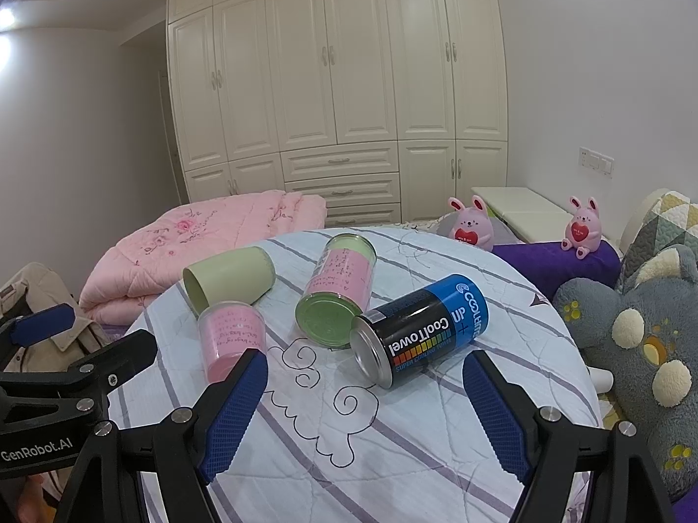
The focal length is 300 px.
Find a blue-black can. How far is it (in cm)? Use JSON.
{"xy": [433, 320], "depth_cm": 23.0}
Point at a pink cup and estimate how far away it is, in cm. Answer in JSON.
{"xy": [228, 327], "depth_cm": 24.2}
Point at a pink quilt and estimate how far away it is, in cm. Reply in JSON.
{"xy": [147, 263], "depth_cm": 83.7}
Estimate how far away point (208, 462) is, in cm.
5.8
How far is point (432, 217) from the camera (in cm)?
211.5
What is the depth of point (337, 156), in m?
1.897
